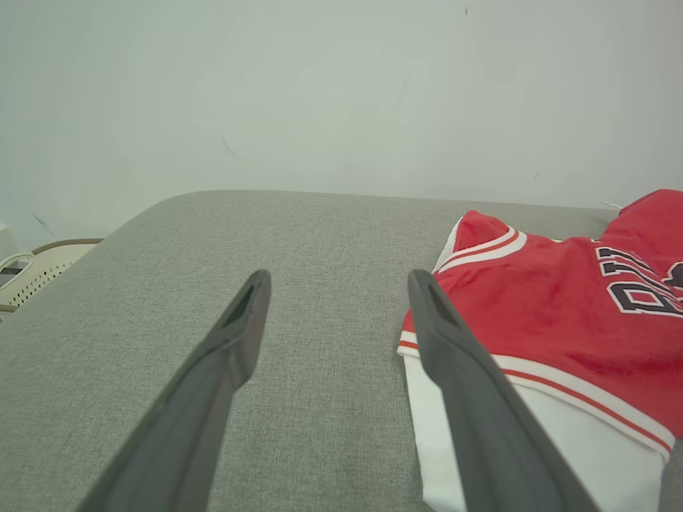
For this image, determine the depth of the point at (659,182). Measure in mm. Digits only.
614

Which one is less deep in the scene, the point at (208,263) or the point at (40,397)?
point at (40,397)

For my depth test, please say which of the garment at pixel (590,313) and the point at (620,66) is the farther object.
point at (620,66)

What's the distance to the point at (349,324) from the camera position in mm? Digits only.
249

